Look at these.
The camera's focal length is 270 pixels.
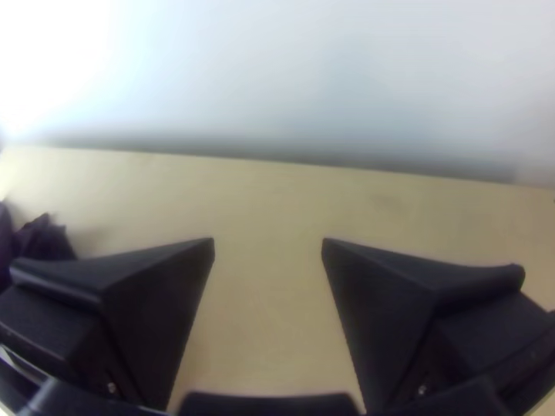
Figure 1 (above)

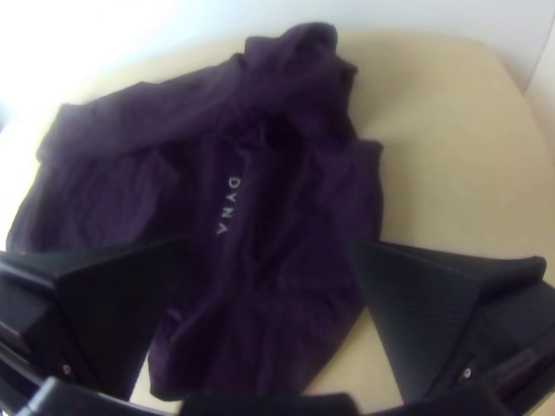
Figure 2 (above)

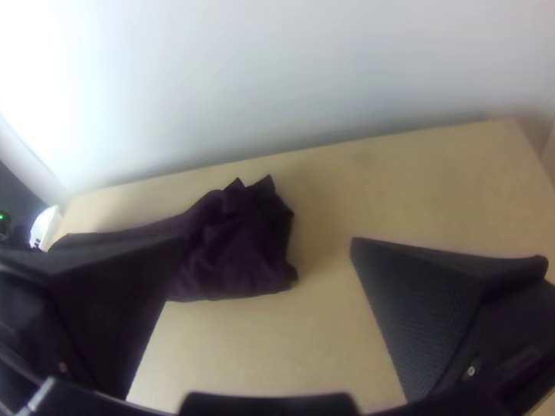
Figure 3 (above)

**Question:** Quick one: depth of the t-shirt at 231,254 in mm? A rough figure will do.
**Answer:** 324 mm.

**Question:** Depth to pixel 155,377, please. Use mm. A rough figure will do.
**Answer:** 303 mm.

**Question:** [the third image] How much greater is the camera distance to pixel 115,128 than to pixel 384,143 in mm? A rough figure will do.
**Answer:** 209 mm.

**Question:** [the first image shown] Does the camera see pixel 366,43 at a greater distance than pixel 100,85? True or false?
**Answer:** False.

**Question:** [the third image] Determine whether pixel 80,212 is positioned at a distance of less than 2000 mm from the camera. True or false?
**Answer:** True.

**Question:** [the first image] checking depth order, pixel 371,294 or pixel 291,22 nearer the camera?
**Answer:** Pixel 371,294.

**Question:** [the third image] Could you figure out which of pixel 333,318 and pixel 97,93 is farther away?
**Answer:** Pixel 97,93.

